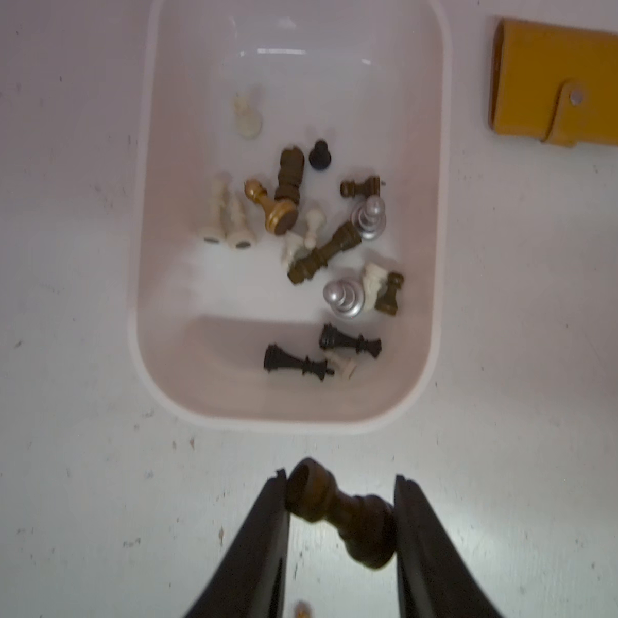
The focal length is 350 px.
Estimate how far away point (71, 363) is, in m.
0.24
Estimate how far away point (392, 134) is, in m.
0.25
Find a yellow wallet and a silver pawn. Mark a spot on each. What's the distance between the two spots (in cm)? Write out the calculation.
Yellow wallet: pixel (564, 73), depth ~ 24.4 cm
Silver pawn: pixel (368, 220), depth ~ 23.6 cm
Difference in the image plane ~ 17.1 cm
Depth difference = 24.4 - 23.6 = 0.8 cm
Total distance = sqrt(difference in the image plane**2 + depth difference**2) = sqrt(17.1**2 + 0.8**2) = 17.1 cm
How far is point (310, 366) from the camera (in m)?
0.24
